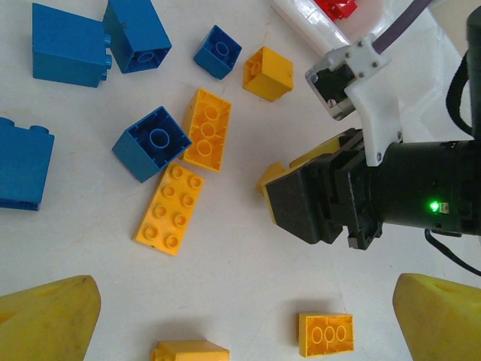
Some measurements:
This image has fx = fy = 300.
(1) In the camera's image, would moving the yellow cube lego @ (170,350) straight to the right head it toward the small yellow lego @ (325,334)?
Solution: yes
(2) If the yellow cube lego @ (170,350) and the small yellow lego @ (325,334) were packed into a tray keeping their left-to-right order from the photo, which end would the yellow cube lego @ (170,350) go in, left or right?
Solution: left
